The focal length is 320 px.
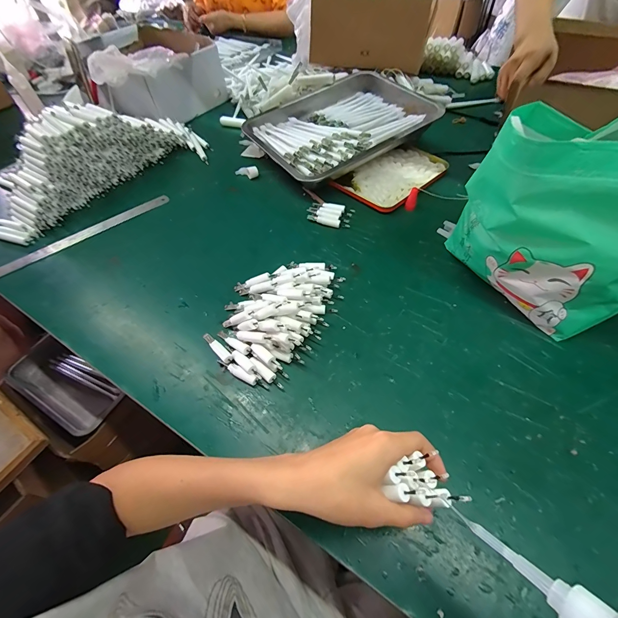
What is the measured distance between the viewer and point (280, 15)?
3.874 feet

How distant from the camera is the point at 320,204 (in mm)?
578

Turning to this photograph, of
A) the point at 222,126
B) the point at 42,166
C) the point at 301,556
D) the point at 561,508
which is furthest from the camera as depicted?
the point at 222,126

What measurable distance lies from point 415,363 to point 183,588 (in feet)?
1.218

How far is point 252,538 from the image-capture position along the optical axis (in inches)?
20.26

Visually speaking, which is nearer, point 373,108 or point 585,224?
point 585,224

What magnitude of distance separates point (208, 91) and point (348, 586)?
113.2 centimetres

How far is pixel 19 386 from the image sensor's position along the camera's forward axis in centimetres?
87.0

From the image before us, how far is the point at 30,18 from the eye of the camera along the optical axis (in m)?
1.124

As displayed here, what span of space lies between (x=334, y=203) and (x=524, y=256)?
1.062ft

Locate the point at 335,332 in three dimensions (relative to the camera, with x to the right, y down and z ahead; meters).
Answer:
(0.037, 0.032, 0.433)

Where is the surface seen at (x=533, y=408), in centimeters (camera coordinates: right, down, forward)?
(25.5, 11.3, 35.9)

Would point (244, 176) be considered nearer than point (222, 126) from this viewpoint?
Yes

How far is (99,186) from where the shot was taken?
650 millimetres

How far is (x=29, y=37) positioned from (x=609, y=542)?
1.840 metres

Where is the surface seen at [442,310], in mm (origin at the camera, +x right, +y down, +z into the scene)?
(189, 2, 446)

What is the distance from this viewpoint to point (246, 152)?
0.718m

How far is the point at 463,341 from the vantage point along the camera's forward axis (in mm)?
414

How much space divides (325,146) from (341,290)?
0.316 metres

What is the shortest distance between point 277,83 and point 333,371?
821 millimetres

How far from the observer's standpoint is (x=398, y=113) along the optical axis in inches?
27.64

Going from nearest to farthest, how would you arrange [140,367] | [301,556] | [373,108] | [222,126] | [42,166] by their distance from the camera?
[140,367], [301,556], [42,166], [373,108], [222,126]

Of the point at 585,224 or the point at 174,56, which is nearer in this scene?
the point at 585,224
